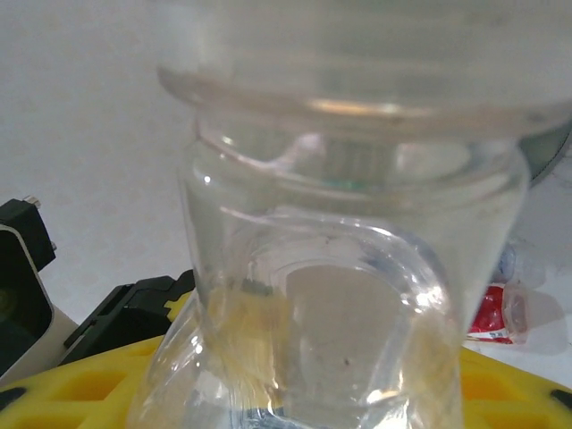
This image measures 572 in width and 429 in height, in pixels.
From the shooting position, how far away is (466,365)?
7.3cm

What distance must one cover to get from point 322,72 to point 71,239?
1.877 ft

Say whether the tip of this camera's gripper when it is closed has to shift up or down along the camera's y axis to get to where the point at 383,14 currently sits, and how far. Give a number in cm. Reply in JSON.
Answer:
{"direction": "up", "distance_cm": 15.4}

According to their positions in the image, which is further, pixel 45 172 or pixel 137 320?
pixel 45 172

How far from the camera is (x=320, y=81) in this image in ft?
0.733

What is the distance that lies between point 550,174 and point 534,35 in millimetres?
215

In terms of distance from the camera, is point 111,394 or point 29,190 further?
point 29,190

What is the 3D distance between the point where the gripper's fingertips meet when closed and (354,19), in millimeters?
194

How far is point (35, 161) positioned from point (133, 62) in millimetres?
235

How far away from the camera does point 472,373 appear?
70mm

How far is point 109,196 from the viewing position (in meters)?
0.637

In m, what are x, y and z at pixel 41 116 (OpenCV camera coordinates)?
(-0.388, -0.160, 0.554)

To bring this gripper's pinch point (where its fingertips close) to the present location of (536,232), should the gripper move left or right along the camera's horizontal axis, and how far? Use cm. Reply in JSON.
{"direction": "right", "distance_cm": 26.5}

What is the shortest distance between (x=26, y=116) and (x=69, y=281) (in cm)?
28.4

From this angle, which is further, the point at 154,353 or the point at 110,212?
the point at 110,212

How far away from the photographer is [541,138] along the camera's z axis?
1.102 ft

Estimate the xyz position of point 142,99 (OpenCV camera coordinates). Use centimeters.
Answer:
(-26.1, -21.5, 63.8)

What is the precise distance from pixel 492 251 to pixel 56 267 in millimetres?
659

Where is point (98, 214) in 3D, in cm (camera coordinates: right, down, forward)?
(-33.7, -0.5, 63.1)

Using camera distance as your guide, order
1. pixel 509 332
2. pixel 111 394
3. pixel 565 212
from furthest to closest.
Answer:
pixel 565 212 → pixel 509 332 → pixel 111 394

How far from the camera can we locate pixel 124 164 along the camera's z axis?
2.101 ft

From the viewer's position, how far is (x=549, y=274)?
0.352 metres

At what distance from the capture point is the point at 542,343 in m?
0.345

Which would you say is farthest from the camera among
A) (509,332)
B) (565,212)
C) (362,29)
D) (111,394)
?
(565,212)

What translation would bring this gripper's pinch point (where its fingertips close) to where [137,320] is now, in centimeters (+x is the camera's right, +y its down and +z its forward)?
(-6.9, 1.1, 6.7)

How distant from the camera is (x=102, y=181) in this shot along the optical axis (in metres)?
0.624

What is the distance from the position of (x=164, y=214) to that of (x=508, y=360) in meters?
0.603
